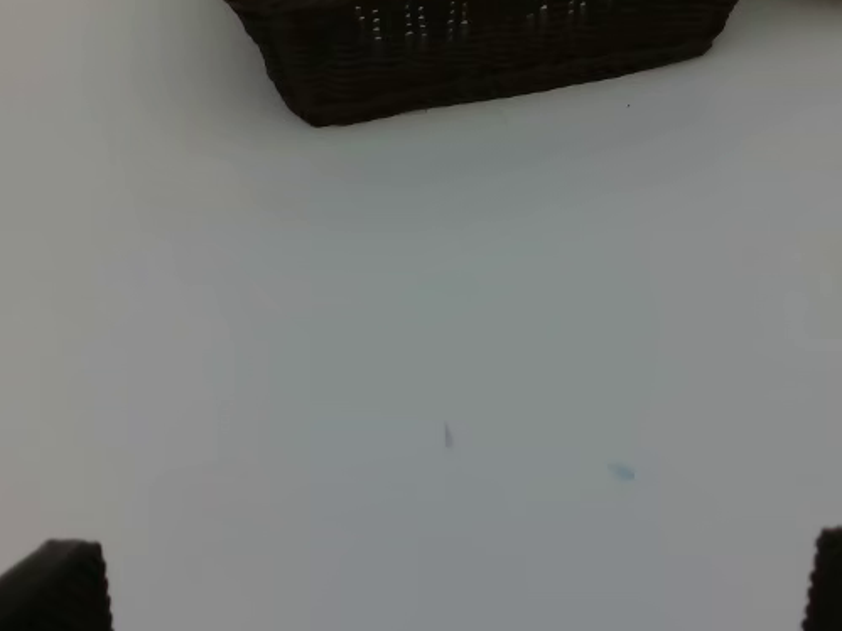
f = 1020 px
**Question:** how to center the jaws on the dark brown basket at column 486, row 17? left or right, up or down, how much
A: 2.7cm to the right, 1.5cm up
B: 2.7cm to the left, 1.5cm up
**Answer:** A: 2.7cm to the right, 1.5cm up

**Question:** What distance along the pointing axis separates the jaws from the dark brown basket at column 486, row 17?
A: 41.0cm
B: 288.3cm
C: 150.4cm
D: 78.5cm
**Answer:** A: 41.0cm

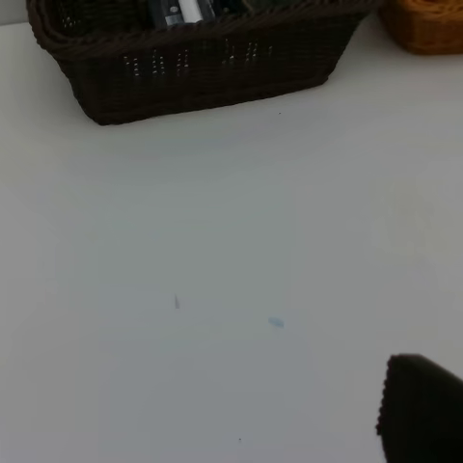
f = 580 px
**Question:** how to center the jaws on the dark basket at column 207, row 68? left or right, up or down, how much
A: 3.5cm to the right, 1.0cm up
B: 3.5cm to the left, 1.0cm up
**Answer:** A: 3.5cm to the right, 1.0cm up

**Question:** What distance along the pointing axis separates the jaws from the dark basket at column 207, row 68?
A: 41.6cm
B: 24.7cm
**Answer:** A: 41.6cm

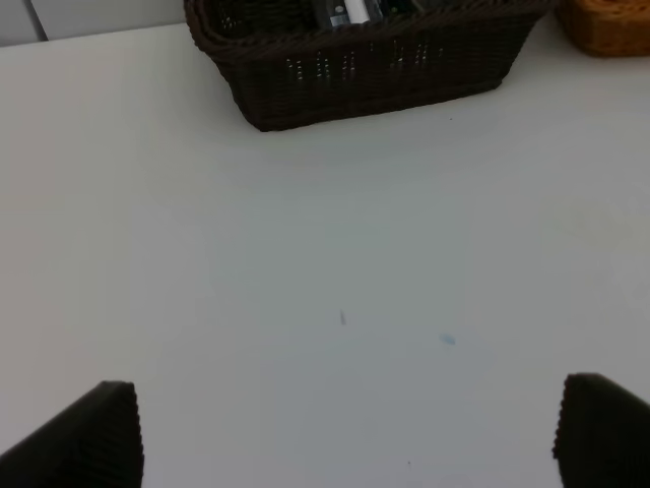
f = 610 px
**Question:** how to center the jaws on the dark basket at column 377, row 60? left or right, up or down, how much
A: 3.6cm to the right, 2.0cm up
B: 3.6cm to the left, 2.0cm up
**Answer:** A: 3.6cm to the right, 2.0cm up

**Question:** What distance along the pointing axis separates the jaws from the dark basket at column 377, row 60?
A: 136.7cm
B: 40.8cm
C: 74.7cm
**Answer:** B: 40.8cm

